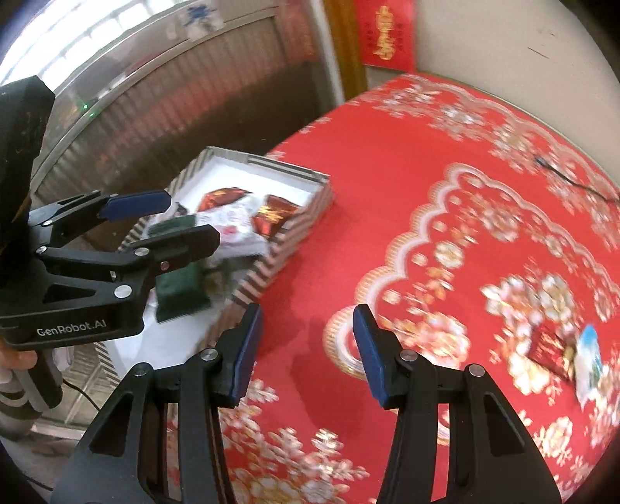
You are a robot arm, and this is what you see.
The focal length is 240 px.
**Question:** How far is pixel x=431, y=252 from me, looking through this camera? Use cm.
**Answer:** 19.8

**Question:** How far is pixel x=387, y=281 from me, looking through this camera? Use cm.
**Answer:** 19.7

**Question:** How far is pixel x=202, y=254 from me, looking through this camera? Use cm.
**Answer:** 12.0

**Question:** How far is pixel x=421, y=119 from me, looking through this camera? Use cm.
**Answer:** 29.8

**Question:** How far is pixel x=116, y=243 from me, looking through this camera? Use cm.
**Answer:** 37.8

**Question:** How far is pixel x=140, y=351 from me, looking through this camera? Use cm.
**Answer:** 21.5

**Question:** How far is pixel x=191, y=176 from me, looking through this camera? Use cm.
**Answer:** 31.7

